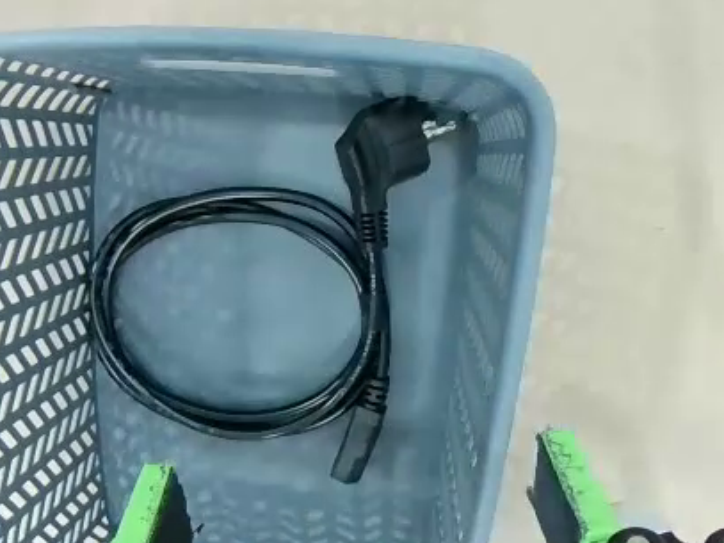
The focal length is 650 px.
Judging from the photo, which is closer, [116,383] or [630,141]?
[630,141]

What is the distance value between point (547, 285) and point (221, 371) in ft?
0.591

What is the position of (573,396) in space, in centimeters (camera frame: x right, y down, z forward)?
(11.6, 6.8, 33.6)

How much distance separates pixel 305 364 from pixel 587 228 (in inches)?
6.45

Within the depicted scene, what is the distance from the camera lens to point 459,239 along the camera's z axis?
1.042 feet

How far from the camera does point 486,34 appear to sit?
0.298 m

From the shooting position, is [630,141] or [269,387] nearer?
[630,141]

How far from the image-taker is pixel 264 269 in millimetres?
330

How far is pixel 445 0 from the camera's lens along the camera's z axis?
0.970ft

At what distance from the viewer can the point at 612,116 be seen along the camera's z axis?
0.301m

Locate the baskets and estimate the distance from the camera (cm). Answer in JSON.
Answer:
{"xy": [25, 289], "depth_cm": 27.4}

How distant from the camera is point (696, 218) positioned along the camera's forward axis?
0.309 meters

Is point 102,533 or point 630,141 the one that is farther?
point 102,533

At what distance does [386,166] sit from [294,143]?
0.173 feet

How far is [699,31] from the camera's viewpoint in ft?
0.940

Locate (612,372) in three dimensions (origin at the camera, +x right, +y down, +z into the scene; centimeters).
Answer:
(13.7, 5.6, 33.1)

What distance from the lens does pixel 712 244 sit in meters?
0.311
